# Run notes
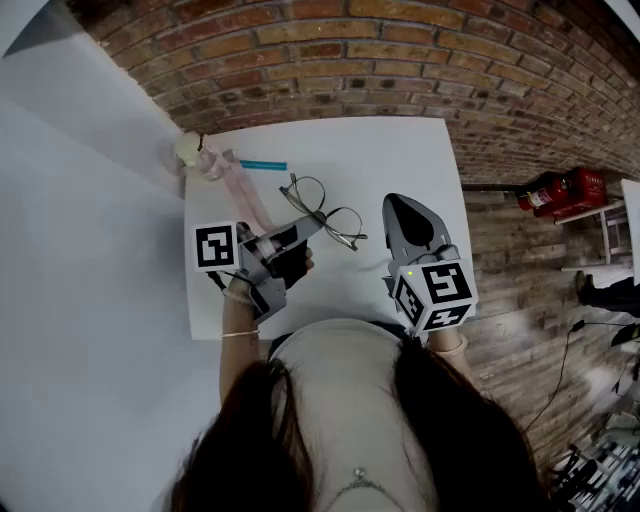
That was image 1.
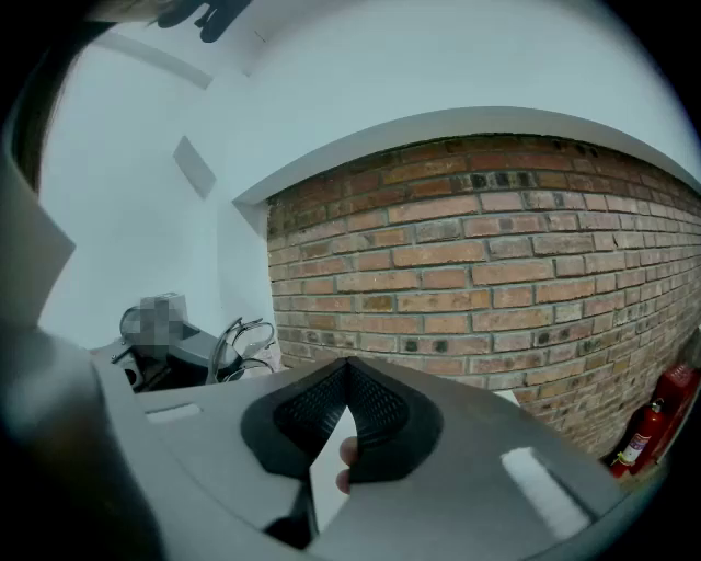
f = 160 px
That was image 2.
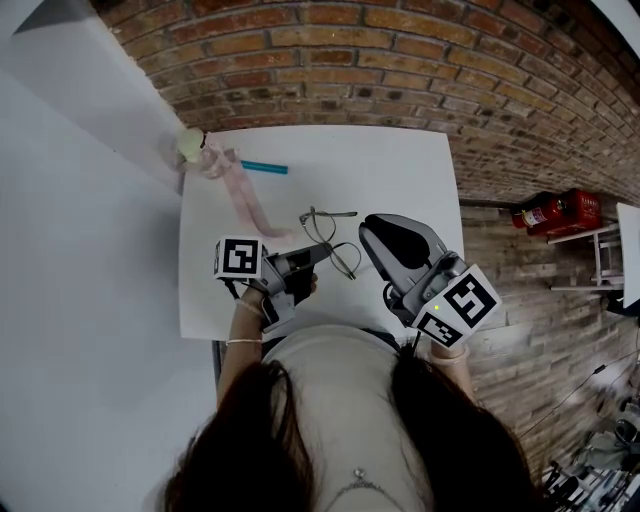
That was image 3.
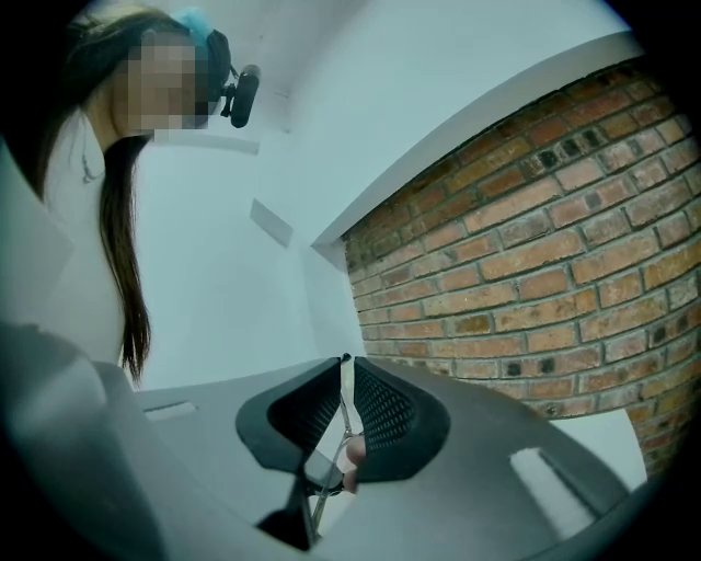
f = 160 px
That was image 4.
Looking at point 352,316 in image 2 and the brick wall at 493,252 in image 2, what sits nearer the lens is the brick wall at 493,252 in image 2.
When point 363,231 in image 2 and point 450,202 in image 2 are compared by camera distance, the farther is point 363,231 in image 2.
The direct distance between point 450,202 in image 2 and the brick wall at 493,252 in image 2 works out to 0.17 meters.
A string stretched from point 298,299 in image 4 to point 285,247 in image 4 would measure 0.23 meters.
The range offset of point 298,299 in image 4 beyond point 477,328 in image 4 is 0.29 meters.
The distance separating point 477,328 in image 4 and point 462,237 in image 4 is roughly 0.22 meters.
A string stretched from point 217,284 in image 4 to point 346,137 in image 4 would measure 0.67 meters.
